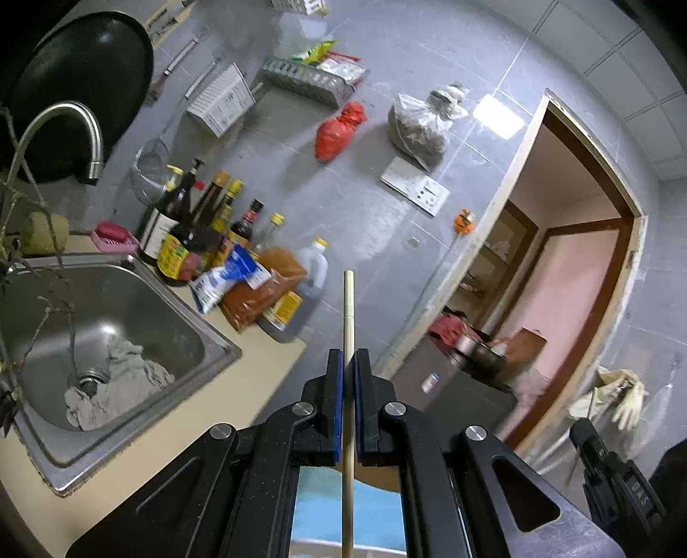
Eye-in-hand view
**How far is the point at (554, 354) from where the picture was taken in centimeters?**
102.4 centimeters

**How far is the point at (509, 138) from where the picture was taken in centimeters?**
59.0 centimeters

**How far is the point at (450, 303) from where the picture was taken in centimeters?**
197.8 centimeters

